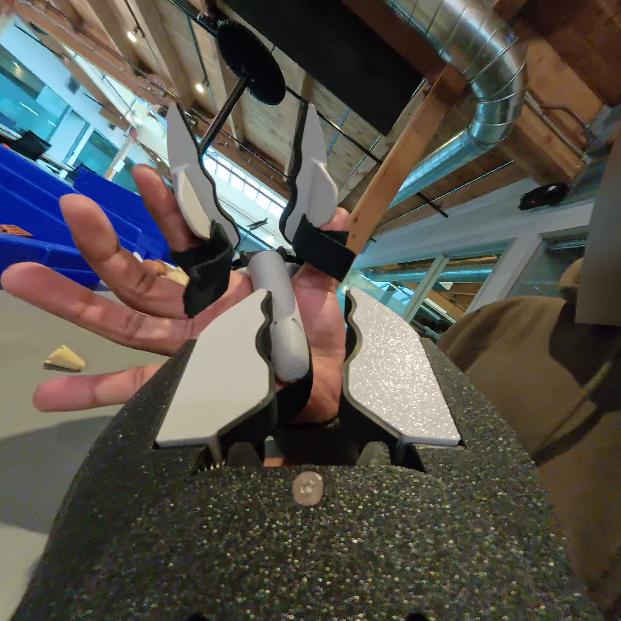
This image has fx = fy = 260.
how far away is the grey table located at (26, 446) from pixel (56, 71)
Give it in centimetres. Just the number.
822.5
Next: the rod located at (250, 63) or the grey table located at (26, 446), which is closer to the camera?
grey table
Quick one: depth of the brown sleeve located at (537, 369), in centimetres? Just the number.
23.8
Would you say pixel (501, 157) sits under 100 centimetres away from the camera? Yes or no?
no
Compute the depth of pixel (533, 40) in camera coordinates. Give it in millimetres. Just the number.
1829
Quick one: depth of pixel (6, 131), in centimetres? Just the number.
390.6
